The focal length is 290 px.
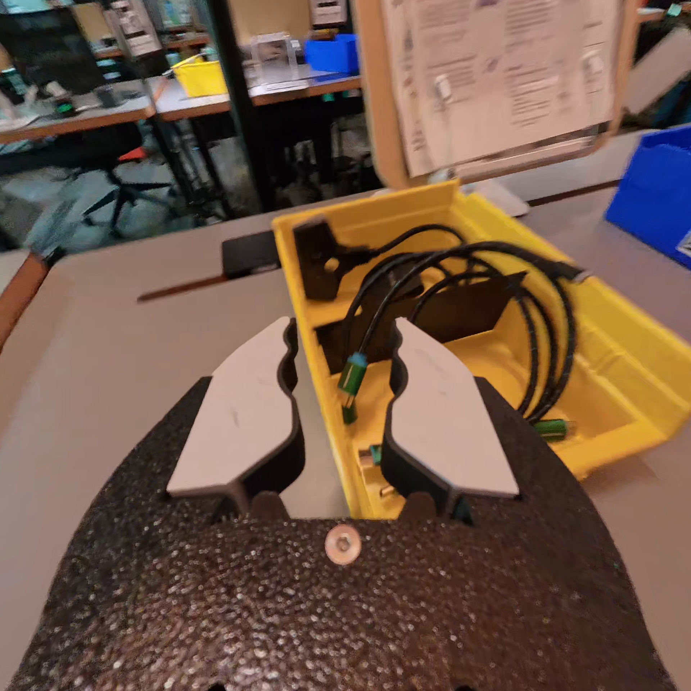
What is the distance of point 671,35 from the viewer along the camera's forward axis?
2110 mm

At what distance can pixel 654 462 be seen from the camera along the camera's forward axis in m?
0.225

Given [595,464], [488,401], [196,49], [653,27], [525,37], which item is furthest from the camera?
[196,49]

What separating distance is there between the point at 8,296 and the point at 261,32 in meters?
1.399

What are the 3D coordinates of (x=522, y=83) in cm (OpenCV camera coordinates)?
(20.1, -29.7, 32.8)

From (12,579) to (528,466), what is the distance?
0.347 m

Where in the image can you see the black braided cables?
(553,336)

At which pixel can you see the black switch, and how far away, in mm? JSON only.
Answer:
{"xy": [317, 258], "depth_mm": 317}

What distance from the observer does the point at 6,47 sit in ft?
5.546

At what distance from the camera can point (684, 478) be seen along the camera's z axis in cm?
21.6

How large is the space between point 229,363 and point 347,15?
2756 mm

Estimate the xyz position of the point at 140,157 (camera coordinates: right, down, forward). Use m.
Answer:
(-1.818, -1.668, 2.566)

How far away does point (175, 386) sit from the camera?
0.305 m

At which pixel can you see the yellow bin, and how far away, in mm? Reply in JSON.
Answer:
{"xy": [617, 377], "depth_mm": 204}

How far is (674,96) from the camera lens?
2.307 metres

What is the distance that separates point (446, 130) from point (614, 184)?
1.281ft

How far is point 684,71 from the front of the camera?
6.945 ft

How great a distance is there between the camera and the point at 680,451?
0.227m

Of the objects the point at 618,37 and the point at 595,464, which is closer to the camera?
the point at 595,464

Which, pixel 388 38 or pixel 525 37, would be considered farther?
pixel 525 37
